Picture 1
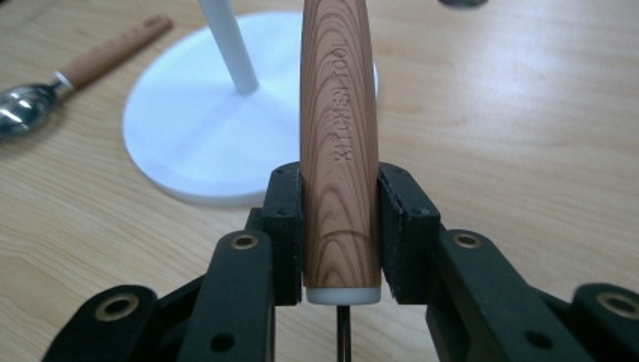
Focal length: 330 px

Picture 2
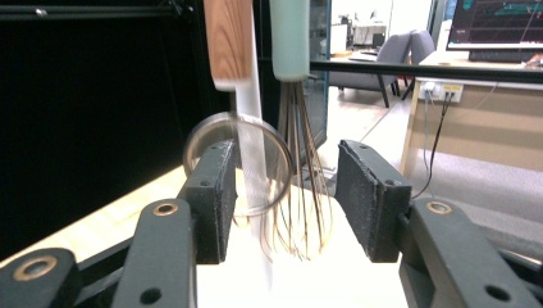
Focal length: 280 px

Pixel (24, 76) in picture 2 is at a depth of 89 cm.
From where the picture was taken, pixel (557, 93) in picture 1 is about 24 cm away.
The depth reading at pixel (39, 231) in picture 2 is 101 cm.
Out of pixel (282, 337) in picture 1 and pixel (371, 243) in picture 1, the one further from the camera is pixel (282, 337) in picture 1.
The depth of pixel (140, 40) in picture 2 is 117 cm.
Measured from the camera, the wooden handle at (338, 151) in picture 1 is 9 cm away.
